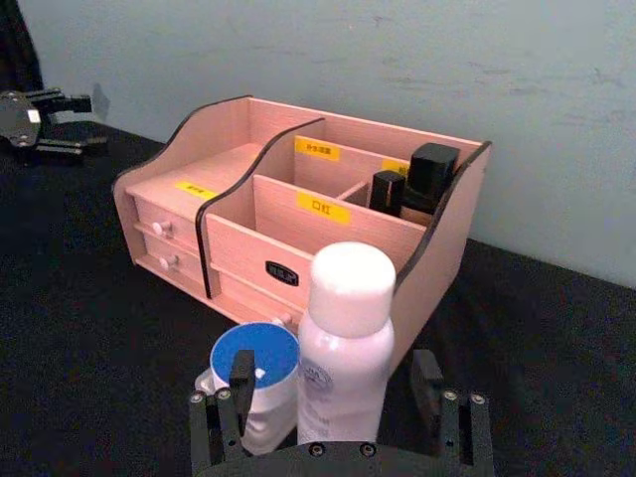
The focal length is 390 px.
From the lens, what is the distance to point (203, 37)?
22.51 inches

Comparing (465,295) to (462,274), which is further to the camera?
(462,274)

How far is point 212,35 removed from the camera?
1.839ft

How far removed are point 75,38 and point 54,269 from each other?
23.22 inches

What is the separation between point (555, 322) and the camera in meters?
0.337

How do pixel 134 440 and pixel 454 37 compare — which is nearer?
pixel 134 440

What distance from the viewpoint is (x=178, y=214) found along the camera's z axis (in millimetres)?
328

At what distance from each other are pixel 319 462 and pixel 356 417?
8.6 centimetres

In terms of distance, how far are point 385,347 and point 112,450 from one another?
0.190 m

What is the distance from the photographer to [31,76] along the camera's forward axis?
0.856 m

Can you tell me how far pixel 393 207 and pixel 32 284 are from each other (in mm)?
341

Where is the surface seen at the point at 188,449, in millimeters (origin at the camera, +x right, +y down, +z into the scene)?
(-78, 130, 239)

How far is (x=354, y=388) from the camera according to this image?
16.7 centimetres

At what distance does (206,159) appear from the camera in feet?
1.399

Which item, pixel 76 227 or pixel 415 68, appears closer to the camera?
pixel 415 68

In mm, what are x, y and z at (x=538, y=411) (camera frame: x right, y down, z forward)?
(151, 118, 264)

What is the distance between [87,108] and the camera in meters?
0.420
